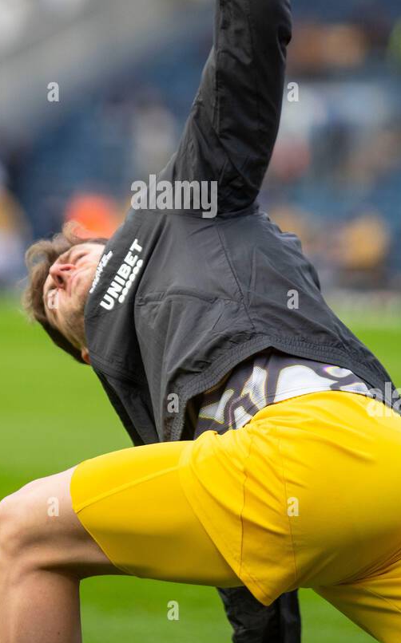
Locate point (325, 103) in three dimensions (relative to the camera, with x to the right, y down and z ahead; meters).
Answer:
(2.54, -4.44, 56.26)

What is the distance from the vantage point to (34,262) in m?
8.00

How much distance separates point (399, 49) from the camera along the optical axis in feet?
189

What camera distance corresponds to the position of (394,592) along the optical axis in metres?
6.38

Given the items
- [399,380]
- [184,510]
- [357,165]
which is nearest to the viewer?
[184,510]

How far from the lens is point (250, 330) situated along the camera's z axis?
639 centimetres

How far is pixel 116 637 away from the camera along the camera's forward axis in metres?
10.7

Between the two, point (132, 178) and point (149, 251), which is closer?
point (149, 251)

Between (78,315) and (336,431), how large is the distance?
1.52m

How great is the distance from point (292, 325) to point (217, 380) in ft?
0.79

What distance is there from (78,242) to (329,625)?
4.04 metres

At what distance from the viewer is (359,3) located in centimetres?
6069

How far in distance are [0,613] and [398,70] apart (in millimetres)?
51161

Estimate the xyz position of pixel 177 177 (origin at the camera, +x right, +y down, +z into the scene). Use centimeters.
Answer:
(-6, -36, 687)

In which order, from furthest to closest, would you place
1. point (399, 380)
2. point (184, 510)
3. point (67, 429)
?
point (399, 380) > point (67, 429) > point (184, 510)

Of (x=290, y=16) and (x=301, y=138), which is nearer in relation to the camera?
(x=290, y=16)

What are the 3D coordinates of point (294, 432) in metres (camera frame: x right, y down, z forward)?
(0.21, 0.24, 6.09)

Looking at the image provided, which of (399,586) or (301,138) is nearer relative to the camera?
(399,586)

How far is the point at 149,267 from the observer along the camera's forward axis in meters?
6.86

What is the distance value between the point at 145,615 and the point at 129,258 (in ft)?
15.5

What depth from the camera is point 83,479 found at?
6.23m

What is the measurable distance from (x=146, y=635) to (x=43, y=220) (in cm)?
4654

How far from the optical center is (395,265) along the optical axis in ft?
172
